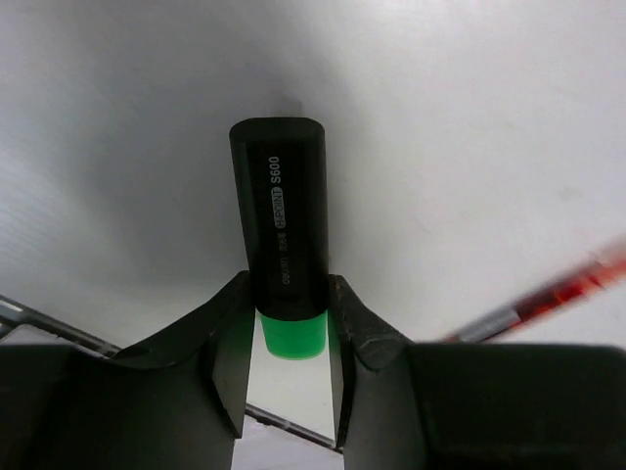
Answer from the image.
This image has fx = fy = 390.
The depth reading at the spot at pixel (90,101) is 3.9 in.
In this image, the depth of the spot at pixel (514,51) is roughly 3.8 in.
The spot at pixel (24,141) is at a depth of 4.2 in.
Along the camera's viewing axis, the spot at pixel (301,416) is 10.5 in out.
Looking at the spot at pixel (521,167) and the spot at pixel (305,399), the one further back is the spot at pixel (305,399).
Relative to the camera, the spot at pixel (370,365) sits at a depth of 2.5 in.
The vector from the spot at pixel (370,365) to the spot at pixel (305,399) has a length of 7.9 in.
